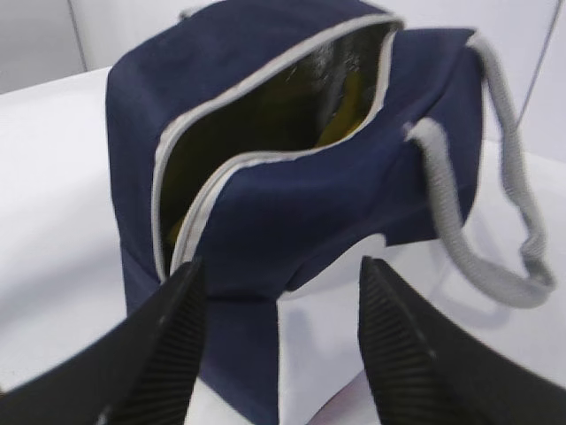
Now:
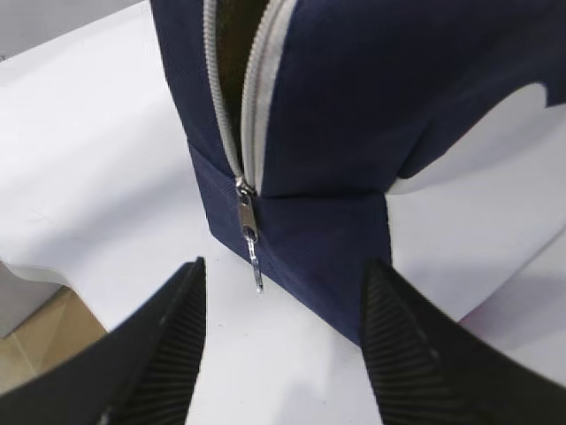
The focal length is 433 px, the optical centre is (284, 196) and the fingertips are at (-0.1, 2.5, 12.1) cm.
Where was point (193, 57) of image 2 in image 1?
[139, 195]
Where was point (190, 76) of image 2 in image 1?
[134, 204]
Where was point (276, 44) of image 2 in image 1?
[205, 212]
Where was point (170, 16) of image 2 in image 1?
[124, 162]
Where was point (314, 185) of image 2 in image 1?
[224, 293]
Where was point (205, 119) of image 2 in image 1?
[142, 237]
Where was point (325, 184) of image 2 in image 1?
[232, 292]
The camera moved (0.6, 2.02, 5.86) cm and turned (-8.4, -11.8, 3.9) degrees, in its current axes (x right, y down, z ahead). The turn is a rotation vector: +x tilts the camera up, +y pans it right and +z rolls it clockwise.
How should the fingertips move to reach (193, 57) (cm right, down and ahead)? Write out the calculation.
In image 1: (139, 195)
Lens distortion: small
Corrected for the turn = (139, 195) rotated by (8.4, 11.8, -3.9) degrees = (230, 139)
Parallax in y = 139 - 57 = 82 px
Pixels from centre = 139 - 196 = -57 px
Depth = (focal length × move down - pixels from centre × move ahead) / parallax = (433 × 2.02 - (-57) × 5.86) / 82 = (874.66 - (-334.02)) / 82 = 1208.68 / 82 = 14.7 cm
Right of the camera = (x - centre x) × depth / focal length = (193 - 284) × 14.7 / 433 = -3.1 cm
Down from the camera = (y - centre y) × depth / focal length = (57 - 196) × 14.7 / 433 = -4.7 cm
From the fingertips = (right, down, depth) - fingertips = (-3.1, -4.7, 14.7) - (-0.1, 2.5, 12.1) = (-3.0, -7.2, 2.6) cm
Between the fingers? no
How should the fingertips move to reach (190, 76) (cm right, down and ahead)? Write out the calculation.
In image 1: (134, 204)
Lens distortion: small
Corrected for the turn = (134, 204) rotated by (8.4, 11.8, -3.9) degrees = (227, 148)
Parallax in y = 148 - 76 = 72 px
Pixels from centre = 148 - 196 = -48 px
Depth = (focal length × move down - pixels from centre × move ahead) / parallax = (433 × 2.02 - (-48) × 5.86) / 72 = (874.66 - (-281.28)) / 72 = 1155.94 / 72 = 16.1 cm
Right of the camera = (x - centre x) × depth / focal length = (190 - 284) × 16.1 / 433 = -3.5 cm
Down from the camera = (y - centre y) × depth / focal length = (76 - 196) × 16.1 / 433 = -4.5 cm
From the fingertips = (right, down, depth) - fingertips = (-3.5, -4.5, 16.1) - (-0.1, 2.5, 12.1) = (-3.4, -7.0, 4.0) cm
Between the fingers? no
